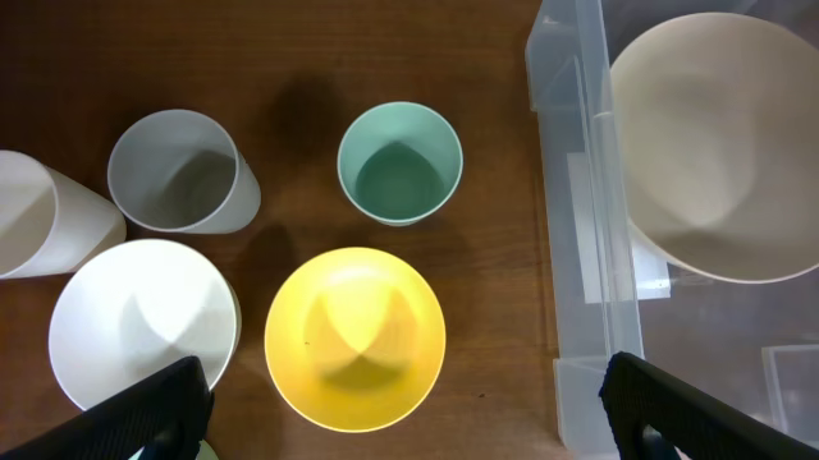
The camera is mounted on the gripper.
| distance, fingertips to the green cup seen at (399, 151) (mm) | 251 |
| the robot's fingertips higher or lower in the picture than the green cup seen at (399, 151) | lower |
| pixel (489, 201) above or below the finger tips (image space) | above |
